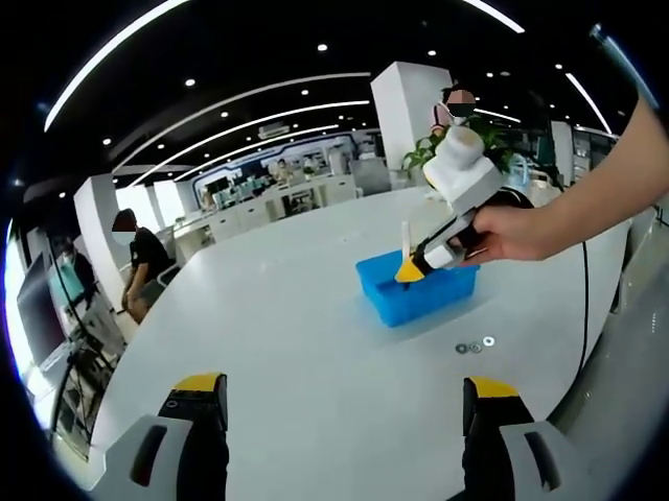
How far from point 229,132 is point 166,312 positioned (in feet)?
15.517

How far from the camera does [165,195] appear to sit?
12.735ft

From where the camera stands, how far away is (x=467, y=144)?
0.151m

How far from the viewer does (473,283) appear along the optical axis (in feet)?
1.001

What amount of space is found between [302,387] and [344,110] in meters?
5.683

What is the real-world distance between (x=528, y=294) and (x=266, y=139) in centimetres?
572.7

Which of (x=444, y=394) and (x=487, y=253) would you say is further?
(x=487, y=253)

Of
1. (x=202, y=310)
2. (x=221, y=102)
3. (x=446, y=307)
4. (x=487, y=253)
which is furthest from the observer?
(x=221, y=102)

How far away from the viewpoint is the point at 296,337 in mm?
317

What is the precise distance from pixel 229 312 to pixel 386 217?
576mm

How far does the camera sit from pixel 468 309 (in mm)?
289

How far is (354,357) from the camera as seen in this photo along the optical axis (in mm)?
264

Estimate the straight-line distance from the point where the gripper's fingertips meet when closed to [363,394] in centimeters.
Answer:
12.6

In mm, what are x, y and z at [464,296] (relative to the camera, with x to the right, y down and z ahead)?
(185, 41, 312)

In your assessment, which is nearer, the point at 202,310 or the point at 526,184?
the point at 202,310

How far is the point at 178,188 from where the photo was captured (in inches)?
165.67

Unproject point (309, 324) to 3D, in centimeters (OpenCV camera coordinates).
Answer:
(-5.9, 8.4, 33.8)

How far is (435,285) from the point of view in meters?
0.283

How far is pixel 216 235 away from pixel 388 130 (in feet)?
9.707

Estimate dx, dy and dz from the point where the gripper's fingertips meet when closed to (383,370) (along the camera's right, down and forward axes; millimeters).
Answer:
(39, 58, 123)

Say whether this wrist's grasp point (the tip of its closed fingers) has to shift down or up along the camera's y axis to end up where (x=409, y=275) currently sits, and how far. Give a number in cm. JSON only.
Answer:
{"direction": "up", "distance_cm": 5.3}

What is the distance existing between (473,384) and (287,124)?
5736mm

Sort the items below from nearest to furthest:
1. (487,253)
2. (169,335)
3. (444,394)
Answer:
(444,394) → (487,253) → (169,335)

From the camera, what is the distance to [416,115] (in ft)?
7.838

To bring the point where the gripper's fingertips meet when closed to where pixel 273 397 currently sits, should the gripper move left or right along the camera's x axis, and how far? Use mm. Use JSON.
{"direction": "left", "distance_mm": 93}

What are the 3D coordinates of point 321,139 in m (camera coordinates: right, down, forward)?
(-0.620, -3.165, 4.593)

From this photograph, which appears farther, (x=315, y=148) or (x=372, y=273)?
(x=315, y=148)
